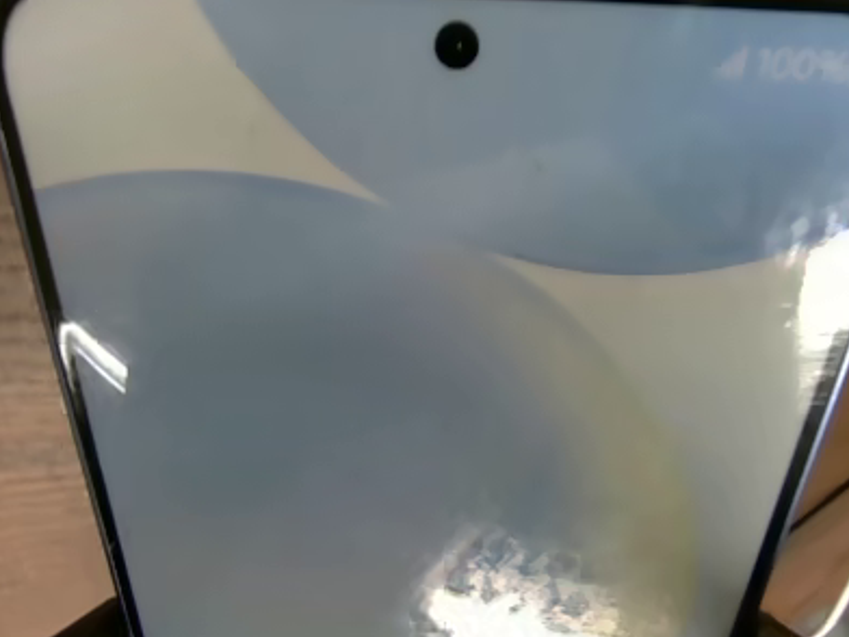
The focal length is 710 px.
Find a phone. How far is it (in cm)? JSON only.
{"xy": [460, 239], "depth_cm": 6.3}
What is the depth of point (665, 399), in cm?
6.9
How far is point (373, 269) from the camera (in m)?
0.064
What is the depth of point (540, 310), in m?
0.066
